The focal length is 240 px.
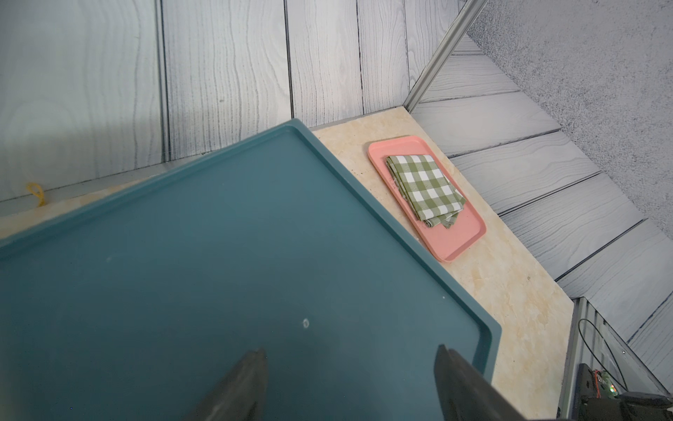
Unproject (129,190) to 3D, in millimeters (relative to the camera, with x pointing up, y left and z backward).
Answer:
(14, 105, -115)

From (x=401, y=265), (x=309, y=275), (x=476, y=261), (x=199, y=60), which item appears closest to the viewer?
(x=309, y=275)

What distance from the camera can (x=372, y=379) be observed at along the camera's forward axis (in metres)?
0.12

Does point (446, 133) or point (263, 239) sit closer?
point (263, 239)

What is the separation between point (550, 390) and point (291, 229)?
607mm

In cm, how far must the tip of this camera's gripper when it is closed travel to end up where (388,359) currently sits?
4.4

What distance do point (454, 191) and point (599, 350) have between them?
48.8 cm

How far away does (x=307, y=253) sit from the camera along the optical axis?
137 mm

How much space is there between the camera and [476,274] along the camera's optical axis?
50.9 centimetres

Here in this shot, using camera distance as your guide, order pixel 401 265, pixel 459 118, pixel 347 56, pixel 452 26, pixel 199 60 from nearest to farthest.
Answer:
pixel 401 265
pixel 199 60
pixel 347 56
pixel 452 26
pixel 459 118

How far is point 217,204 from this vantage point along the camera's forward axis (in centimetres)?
13.1

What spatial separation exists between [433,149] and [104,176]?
68.2cm

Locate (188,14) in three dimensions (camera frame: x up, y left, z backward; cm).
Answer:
(21.2, 17.0, -25.7)

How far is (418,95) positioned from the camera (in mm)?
702

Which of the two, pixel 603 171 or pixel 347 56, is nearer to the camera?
pixel 347 56

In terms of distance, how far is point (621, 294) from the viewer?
23.08 inches

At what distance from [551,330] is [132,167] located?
2.755ft

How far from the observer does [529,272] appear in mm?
593

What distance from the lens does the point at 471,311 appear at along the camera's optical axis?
0.16 m

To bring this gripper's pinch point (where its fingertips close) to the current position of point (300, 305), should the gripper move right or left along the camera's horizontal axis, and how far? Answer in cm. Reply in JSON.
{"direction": "left", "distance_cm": 2.3}

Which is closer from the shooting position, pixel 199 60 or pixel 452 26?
pixel 199 60

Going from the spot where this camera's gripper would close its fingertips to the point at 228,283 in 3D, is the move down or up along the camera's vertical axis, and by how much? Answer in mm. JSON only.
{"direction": "up", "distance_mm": 22}

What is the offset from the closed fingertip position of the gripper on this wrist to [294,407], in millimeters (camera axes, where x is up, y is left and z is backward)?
(-26, 22, -8)

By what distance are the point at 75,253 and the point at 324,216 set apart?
0.12 m

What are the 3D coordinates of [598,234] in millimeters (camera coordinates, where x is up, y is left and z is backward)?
(-30, -627, -576)

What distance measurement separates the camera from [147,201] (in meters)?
0.12

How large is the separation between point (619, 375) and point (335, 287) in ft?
2.72
